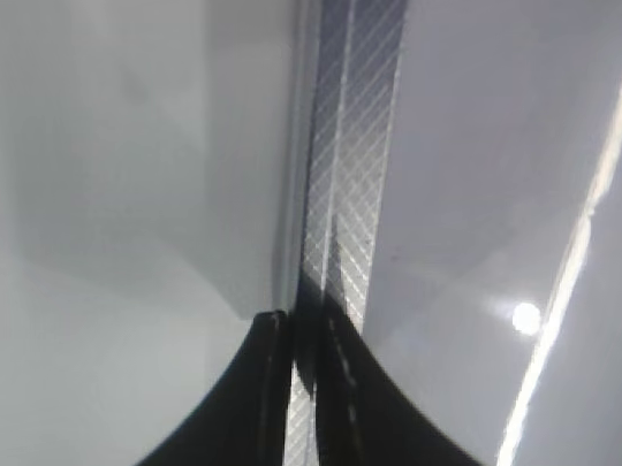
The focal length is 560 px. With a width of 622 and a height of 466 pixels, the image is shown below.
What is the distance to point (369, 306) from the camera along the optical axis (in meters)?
0.147

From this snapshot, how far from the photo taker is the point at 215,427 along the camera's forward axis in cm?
7.7

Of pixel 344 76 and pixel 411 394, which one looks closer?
pixel 344 76

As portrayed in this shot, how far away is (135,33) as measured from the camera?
0.106m

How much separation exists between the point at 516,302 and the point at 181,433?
10.9 centimetres

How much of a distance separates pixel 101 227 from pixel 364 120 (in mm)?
62

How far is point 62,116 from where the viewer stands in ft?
0.362

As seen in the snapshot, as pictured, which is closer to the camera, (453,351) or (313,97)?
(313,97)

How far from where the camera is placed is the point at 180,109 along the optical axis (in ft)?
0.376

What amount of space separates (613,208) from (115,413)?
0.456ft

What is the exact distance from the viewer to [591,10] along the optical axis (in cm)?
11.9

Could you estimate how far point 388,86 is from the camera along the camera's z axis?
11.6 centimetres

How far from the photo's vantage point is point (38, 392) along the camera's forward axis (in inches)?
5.61

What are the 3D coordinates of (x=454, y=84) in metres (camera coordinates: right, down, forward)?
(0.030, -0.032, 0.120)

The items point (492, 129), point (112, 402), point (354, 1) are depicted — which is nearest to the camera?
point (354, 1)

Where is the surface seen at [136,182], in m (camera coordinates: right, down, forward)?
(-0.038, -0.011, 0.120)

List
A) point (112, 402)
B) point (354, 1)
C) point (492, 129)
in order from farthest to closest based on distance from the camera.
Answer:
point (112, 402), point (492, 129), point (354, 1)

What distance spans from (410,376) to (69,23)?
124mm

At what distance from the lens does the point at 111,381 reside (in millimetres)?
146

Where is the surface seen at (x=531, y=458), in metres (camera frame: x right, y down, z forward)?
(0.072, 0.073, 0.193)

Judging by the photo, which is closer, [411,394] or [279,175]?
[279,175]

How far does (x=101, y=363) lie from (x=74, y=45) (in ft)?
0.256

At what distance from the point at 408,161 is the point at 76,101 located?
0.233 ft
